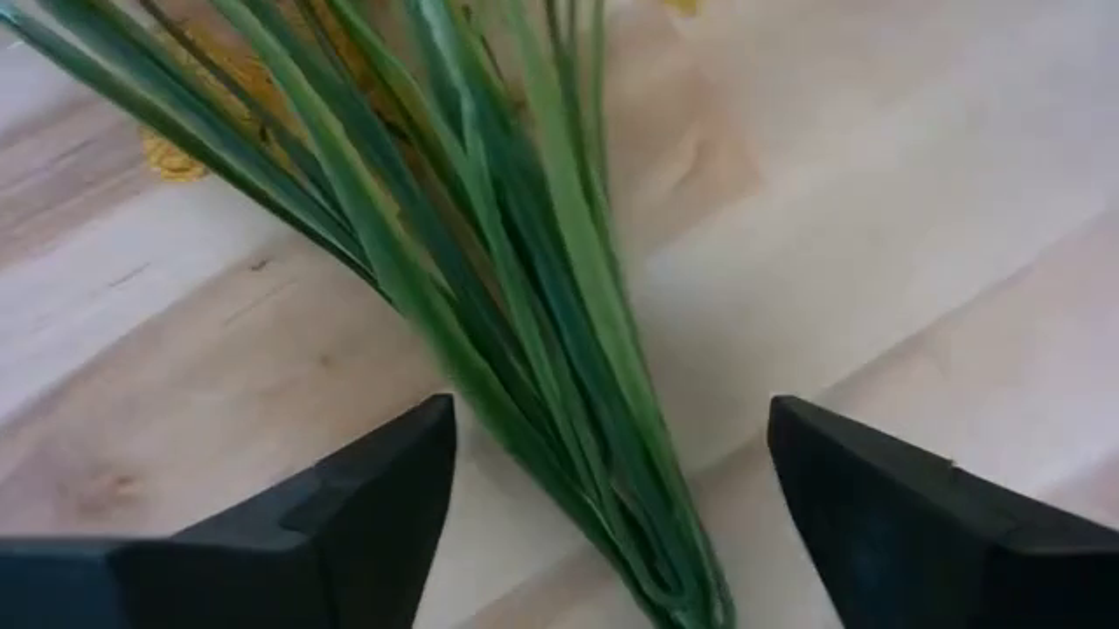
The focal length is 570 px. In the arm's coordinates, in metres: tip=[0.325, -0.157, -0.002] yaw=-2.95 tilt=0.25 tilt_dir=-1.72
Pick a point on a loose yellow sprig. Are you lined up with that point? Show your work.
Loose yellow sprig: pixel (172, 159)
Where the gripper would land: (616, 418)
Offset right in the image: about -0.080 m
Offset up in the image: about 0.049 m
Image right, in the arm's axes = (cos(yaw), sin(yaw)) = (cos(-2.95), sin(-2.95)) = (-0.982, -0.190)
Image up, in the arm's axes = (-sin(yaw), cos(yaw)) = (0.190, -0.982)
Move = offset right * image right + offset up * image up = -0.080 * (-0.982, -0.190) + 0.049 * (0.190, -0.982) = (0.088, -0.033) m
Goal = tip + move = (0.325, -0.157) + (0.088, -0.033) = (0.413, -0.190) m
Length of the move = sqrt(0.088^2 + (-0.033)^2) = 0.094 m
Lined up (within 0.02 m)? 0.094 >= 0.02, so no
